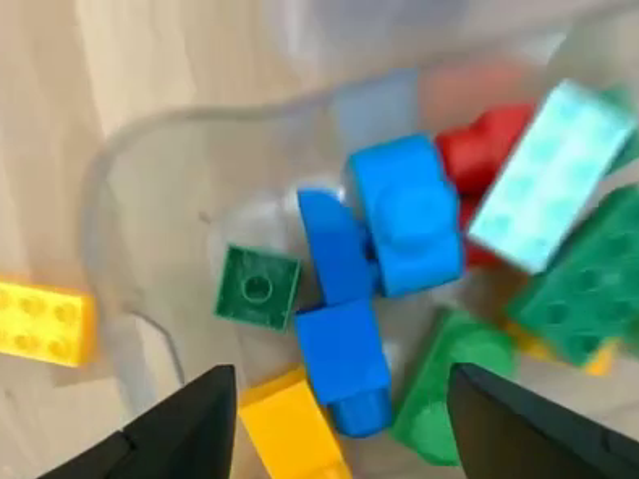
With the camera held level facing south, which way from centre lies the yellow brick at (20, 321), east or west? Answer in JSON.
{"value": "east"}
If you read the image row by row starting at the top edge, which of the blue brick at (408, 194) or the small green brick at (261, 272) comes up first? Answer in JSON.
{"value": "the blue brick"}
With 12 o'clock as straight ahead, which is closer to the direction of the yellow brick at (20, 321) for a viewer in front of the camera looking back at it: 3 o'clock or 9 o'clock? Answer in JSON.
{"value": "3 o'clock"}
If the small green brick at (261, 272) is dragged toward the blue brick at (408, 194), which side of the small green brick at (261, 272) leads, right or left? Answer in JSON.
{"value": "right"}
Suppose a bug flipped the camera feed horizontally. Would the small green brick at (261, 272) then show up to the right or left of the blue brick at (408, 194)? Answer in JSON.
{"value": "right"}
